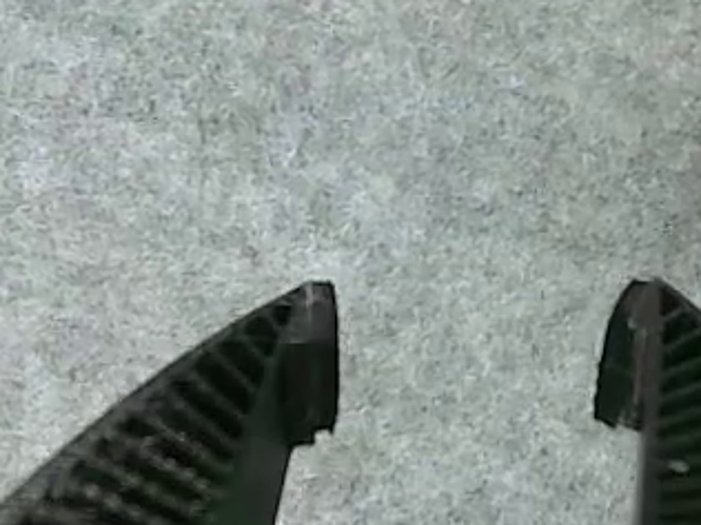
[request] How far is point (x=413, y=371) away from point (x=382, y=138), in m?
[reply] 0.053 metres.
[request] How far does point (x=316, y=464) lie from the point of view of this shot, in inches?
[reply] 9.3 inches.
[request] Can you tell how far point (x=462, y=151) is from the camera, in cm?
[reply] 22.3 centimetres.
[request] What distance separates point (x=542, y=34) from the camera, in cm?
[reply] 21.7 centimetres.
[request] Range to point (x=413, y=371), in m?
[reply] 0.230 metres.
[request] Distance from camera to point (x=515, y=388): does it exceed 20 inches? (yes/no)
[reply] No.
